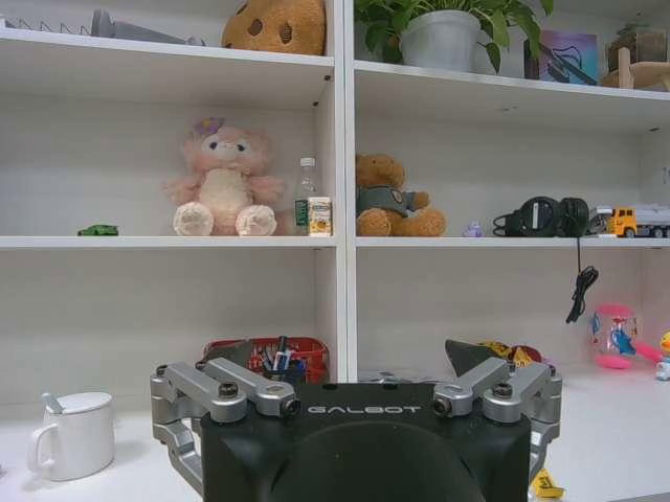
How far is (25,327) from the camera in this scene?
87.3 centimetres

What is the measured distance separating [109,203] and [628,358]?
1.352 m

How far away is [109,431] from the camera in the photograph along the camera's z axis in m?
0.602

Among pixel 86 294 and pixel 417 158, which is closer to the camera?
pixel 86 294

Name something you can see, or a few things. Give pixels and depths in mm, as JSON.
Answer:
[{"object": "small green toy car", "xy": [99, 231], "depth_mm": 724}, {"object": "pink plush toy", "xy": [222, 192], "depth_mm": 826}, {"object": "white mug", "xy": [76, 433], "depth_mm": 563}, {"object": "red basket", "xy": [269, 359], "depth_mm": 766}]

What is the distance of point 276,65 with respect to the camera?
76.9 centimetres

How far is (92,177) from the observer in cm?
90.3

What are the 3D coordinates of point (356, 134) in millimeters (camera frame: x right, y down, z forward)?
(63, -306, 1036)

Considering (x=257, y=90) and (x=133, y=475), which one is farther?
(x=257, y=90)

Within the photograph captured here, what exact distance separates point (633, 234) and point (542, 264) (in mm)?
225

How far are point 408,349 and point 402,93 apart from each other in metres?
0.629

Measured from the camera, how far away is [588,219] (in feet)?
3.076

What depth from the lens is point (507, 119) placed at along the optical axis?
1.073m

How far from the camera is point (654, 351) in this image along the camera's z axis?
1140 millimetres

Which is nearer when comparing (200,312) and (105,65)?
(105,65)

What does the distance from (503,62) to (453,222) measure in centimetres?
44.2

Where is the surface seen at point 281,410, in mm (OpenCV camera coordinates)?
(-15, 46, 120)

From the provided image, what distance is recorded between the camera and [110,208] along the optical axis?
910mm
